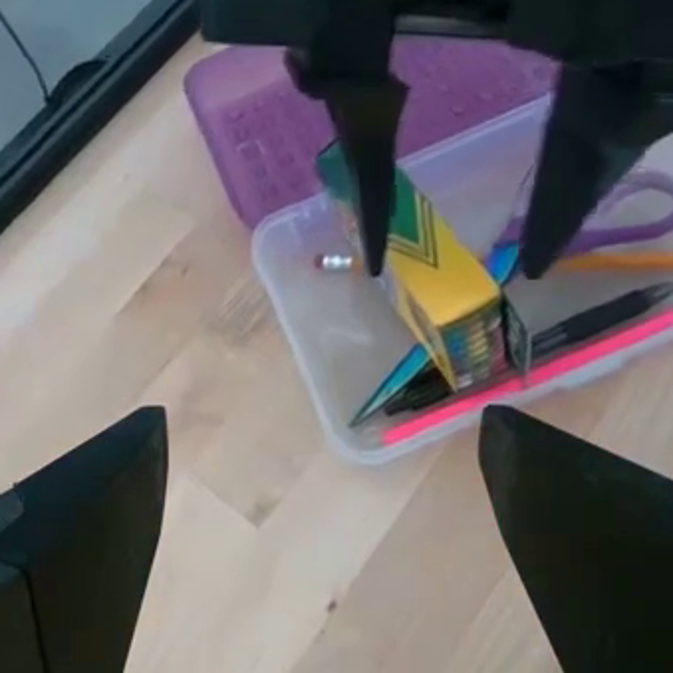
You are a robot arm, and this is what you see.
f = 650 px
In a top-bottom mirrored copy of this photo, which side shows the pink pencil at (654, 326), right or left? Right
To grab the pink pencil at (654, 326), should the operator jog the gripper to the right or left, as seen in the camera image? Right
